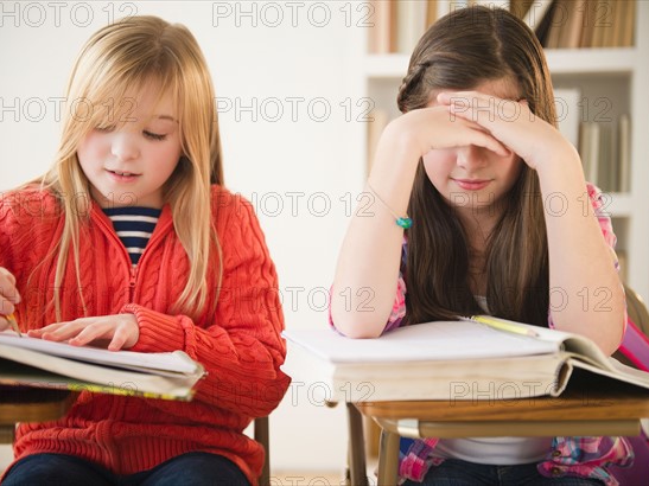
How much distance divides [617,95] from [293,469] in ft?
4.79

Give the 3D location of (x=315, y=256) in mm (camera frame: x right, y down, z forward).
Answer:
(-29, 41, 2494)

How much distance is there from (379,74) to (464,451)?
1226mm

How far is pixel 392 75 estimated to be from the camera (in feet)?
6.91

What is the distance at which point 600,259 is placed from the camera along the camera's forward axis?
1.02 meters

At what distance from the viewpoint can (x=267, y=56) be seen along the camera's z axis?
2.44 metres

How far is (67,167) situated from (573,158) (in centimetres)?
73

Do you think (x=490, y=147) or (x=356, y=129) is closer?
(x=490, y=147)

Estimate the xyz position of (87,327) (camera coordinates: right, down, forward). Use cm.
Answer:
(-28, 10, 96)

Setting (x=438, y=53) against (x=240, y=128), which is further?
(x=240, y=128)

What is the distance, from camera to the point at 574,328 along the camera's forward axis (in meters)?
1.02

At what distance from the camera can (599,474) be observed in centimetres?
108

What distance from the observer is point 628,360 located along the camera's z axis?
1.29m

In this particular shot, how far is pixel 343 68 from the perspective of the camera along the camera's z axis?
244 centimetres

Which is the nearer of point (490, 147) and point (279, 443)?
point (490, 147)

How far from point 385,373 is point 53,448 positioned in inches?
22.4

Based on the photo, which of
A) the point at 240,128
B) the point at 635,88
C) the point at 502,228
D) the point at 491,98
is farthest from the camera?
the point at 240,128

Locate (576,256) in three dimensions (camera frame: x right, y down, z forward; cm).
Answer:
(31, 2, 102)

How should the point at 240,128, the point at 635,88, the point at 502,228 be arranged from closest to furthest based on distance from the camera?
the point at 502,228
the point at 635,88
the point at 240,128

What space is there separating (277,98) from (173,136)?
1242 millimetres

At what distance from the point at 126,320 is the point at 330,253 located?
1489mm

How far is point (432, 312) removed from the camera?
1156 mm

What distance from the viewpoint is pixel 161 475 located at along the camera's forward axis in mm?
1062
